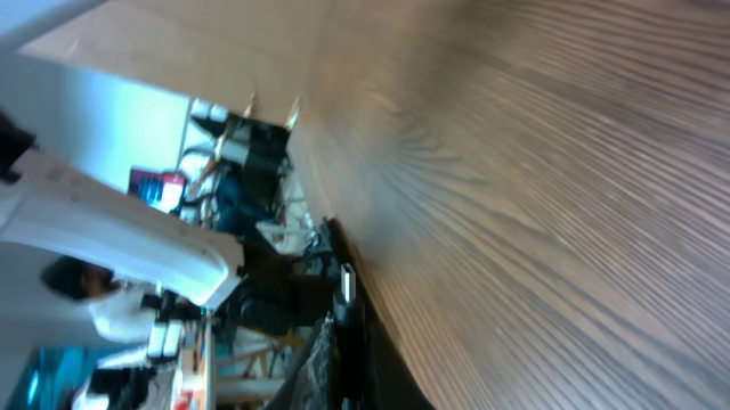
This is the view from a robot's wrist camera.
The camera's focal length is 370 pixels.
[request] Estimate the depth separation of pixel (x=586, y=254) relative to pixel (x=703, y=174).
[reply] 0.043 meters
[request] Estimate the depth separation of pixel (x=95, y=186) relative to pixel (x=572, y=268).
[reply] 0.068 meters
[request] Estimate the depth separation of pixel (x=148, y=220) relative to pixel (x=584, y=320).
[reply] 0.100 meters
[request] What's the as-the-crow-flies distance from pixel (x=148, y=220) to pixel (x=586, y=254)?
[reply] 0.338 meters
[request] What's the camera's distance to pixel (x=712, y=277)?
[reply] 0.174 meters
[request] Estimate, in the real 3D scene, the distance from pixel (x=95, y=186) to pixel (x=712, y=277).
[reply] 0.409 meters
